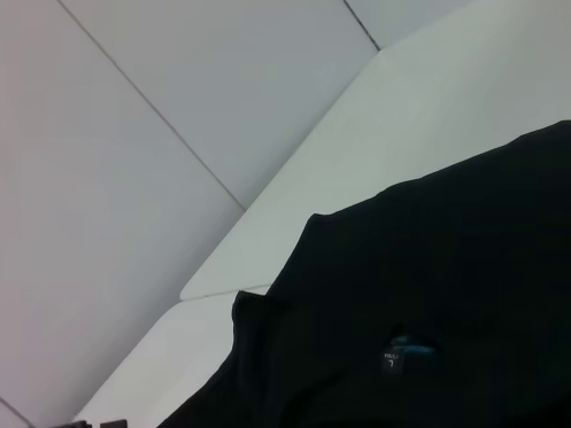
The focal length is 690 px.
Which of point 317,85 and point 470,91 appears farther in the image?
point 317,85

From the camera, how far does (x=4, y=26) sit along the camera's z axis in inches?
34.15

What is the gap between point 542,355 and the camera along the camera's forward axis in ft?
1.221

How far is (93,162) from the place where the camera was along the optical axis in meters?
0.908

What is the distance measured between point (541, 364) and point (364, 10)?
87.3cm

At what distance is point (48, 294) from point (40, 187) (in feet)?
0.427

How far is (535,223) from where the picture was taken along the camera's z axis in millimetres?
470

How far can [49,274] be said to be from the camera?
865mm

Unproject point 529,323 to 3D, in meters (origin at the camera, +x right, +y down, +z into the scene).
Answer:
(0.141, 0.063, 0.399)

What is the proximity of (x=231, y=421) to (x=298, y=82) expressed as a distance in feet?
2.215

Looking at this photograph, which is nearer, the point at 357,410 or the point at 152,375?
the point at 357,410

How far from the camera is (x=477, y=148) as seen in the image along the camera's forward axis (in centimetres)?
63.4

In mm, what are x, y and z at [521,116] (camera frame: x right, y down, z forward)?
(215, -89, 626)

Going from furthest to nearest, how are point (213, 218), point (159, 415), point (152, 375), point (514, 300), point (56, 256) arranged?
point (213, 218) > point (56, 256) > point (152, 375) > point (159, 415) > point (514, 300)

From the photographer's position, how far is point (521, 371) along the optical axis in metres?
0.371

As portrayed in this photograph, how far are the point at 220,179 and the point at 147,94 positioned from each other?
154 mm

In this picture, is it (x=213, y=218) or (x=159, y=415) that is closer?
(x=159, y=415)

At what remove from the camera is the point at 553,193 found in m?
0.481

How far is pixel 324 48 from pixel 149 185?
0.381 metres

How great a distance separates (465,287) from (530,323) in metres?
0.073

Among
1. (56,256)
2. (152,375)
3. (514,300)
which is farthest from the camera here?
(56,256)

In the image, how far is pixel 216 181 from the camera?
1.000 metres

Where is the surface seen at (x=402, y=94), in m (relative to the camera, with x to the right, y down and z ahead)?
(0.156, -0.160, 0.919)
